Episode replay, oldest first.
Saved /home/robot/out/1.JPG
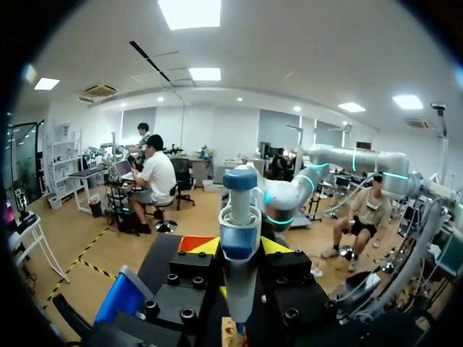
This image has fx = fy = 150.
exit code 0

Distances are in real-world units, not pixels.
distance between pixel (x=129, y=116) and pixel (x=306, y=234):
6.58 m
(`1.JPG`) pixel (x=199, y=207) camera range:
2.83 m
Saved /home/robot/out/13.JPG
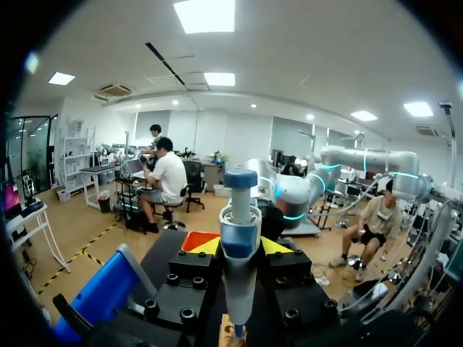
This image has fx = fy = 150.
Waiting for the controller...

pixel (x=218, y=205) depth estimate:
3.21 m
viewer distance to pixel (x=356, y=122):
3.52 m
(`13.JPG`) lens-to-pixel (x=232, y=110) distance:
4.93 m
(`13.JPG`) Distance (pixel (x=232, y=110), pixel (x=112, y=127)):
4.38 m
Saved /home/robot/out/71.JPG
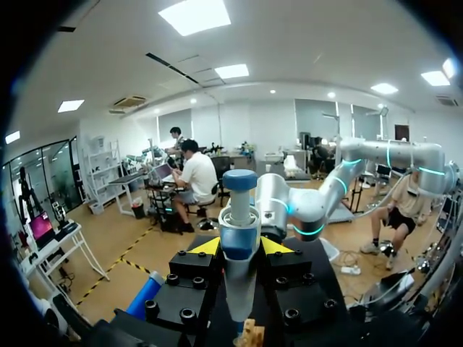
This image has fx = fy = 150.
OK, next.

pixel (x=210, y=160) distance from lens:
2.01 m
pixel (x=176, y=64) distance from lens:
1.83 m
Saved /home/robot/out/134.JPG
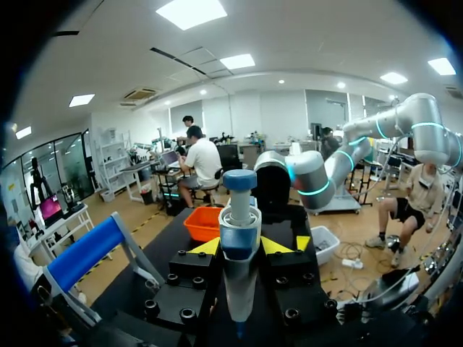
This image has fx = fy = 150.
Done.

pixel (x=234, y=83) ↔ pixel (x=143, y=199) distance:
3.66 m
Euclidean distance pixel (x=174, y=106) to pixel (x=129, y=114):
1.98 m
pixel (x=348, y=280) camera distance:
0.86 m
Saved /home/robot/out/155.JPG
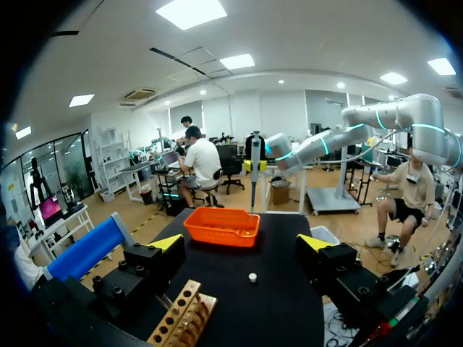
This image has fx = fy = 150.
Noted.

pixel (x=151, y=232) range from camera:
1.86 m
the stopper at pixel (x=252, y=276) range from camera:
0.39 m
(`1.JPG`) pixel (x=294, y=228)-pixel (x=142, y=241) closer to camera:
Pixel (x=142, y=241)
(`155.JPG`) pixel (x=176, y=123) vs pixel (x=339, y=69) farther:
Pixel (x=176, y=123)
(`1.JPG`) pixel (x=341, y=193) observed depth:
2.58 m
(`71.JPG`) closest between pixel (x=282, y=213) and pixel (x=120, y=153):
Pixel (x=282, y=213)
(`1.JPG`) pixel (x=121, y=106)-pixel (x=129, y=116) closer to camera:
Pixel (x=121, y=106)
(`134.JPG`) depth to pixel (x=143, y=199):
2.63 m
